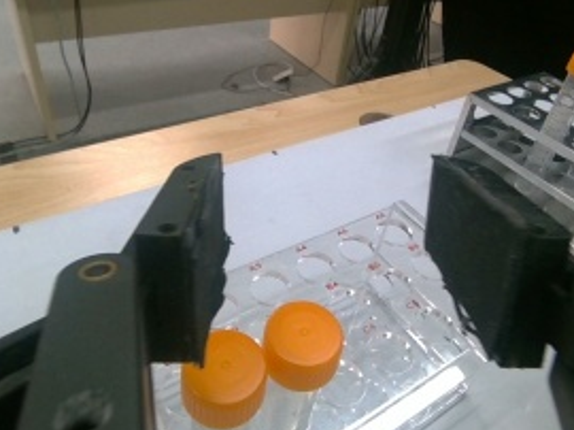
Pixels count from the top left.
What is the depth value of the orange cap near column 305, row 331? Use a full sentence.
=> The range from the camera to the orange cap near column 305, row 331 is 12.0 cm.
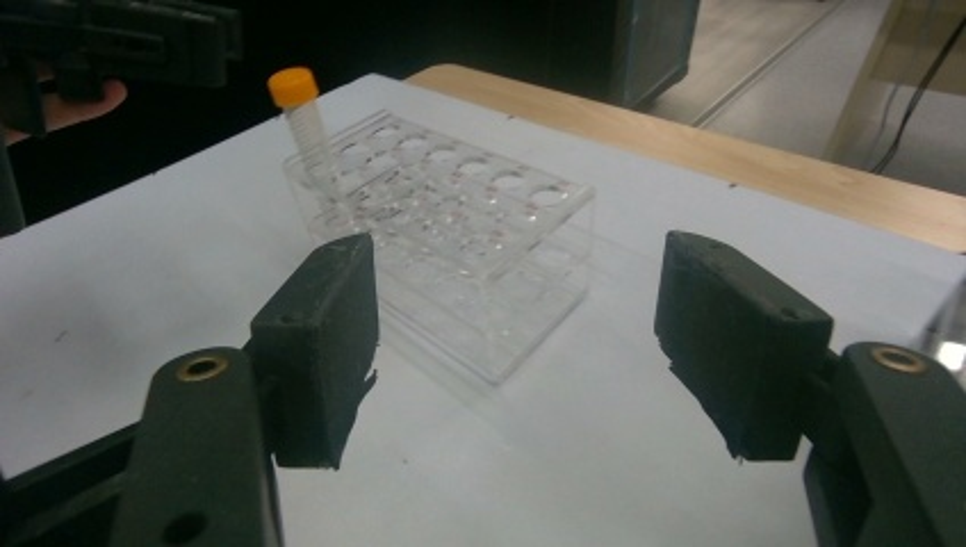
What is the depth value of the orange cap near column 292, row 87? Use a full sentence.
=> The range from the camera to the orange cap near column 292, row 87 is 23.4 cm.
